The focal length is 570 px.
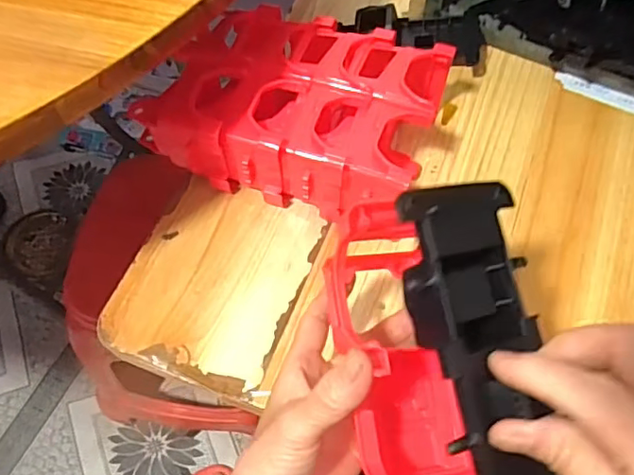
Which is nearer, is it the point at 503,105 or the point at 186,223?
the point at 186,223

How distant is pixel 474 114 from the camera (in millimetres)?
524

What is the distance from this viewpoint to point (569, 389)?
0.709 feet

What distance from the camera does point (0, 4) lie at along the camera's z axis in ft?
1.048

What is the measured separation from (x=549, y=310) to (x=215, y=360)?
0.250 m

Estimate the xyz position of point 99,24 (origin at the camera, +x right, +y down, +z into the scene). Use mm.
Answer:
(-122, -120, 316)

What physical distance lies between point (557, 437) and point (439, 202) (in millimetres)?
107

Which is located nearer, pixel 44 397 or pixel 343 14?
pixel 343 14

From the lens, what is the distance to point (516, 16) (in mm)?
541

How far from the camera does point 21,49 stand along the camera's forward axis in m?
0.304

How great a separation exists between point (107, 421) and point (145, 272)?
0.574 metres

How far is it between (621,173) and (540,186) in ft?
0.237

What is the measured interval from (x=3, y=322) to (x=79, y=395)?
0.671 feet

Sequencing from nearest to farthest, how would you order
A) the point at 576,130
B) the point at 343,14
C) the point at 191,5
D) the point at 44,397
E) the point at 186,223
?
1. the point at 191,5
2. the point at 186,223
3. the point at 576,130
4. the point at 343,14
5. the point at 44,397

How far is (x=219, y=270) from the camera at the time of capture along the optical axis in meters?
0.444

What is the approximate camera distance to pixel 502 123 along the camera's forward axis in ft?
1.703

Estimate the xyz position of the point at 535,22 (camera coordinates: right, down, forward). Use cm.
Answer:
(20.6, -20.3, 53.3)

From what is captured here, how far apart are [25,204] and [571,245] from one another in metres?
1.027

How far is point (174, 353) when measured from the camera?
1.339ft

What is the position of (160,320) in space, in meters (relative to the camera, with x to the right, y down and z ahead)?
(-0.117, 0.061, 0.420)

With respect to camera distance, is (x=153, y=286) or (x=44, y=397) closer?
(x=153, y=286)

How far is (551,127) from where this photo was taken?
0.516 metres

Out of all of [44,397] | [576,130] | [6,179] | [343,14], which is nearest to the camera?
[576,130]
